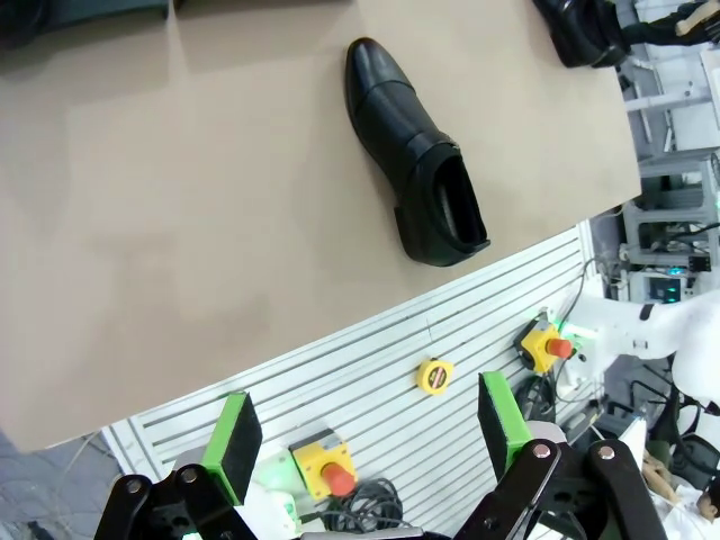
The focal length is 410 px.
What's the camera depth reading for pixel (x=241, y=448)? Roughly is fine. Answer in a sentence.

The estimated depth of pixel (x=241, y=448) from the camera is 0.12 meters.

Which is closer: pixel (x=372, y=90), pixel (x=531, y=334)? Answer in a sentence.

Looking at pixel (x=372, y=90) and pixel (x=531, y=334), what sits nearer the lens is pixel (x=372, y=90).

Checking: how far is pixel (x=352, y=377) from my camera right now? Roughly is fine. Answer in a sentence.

The distance between the camera and pixel (x=352, y=377) comes out to 0.62 meters.

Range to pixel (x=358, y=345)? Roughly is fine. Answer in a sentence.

From the look of it, pixel (x=358, y=345) is 0.62 meters from the camera.

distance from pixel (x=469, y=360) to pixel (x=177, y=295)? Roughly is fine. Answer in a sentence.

In the real scene, pixel (x=469, y=360) and pixel (x=177, y=295) are separated by 0.54 meters, point to point.

